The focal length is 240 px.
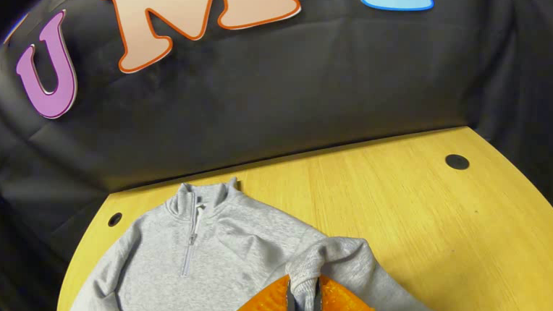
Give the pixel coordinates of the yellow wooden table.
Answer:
(457, 232)

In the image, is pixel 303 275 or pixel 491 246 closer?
pixel 303 275

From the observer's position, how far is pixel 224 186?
477 millimetres

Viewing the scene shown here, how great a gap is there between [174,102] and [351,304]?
0.49 meters

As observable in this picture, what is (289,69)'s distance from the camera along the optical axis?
1.383ft

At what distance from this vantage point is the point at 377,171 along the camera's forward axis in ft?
1.45

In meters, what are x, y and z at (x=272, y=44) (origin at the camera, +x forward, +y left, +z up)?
(0.393, 0.014, 0.239)

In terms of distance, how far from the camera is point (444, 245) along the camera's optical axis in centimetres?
25.0

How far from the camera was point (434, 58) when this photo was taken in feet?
1.26

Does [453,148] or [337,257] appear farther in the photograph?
[453,148]

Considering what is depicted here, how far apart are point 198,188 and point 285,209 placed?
23.0 centimetres

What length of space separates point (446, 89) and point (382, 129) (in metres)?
0.21

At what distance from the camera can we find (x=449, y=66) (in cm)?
38.8

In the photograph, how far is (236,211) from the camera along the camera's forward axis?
0.41 m

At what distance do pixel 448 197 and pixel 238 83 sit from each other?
465 mm

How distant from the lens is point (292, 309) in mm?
87

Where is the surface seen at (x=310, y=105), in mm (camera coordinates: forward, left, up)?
(465, -67, 117)

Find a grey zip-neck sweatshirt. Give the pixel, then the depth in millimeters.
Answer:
[182, 275], 313 millimeters
